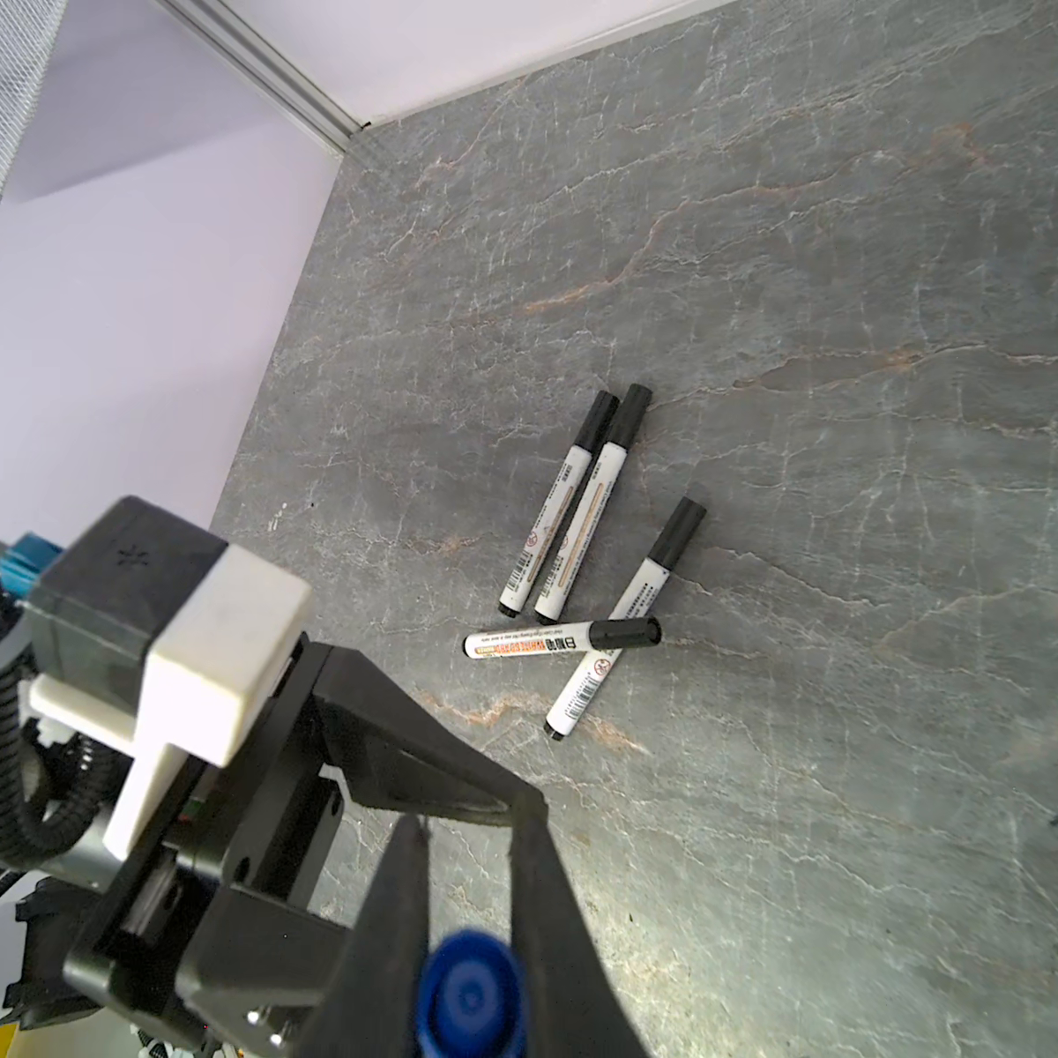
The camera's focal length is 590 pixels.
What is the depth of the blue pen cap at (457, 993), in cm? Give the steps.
True size ≈ 1.1 cm
Endpoints: (419, 993), (523, 993)
Size in the image = 523 - 419 = 104 px
Depth = focal length · true size / size in the image = 590 · 1.1 / 104 = 6.2 cm
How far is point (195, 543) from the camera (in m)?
0.125
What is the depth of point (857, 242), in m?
0.280
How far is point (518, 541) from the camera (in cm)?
37.8
